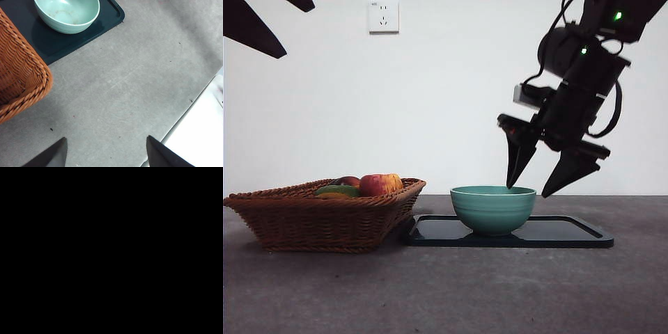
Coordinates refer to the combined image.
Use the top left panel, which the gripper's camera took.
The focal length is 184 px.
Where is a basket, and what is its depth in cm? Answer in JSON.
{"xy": [8, 81], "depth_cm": 29.7}
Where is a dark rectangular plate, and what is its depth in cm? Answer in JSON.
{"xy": [56, 40], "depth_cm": 36.2}
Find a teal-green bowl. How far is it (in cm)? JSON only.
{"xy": [67, 14], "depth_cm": 39.3}
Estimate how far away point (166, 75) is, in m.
0.434
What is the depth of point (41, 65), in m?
0.269
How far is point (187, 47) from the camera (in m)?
0.495
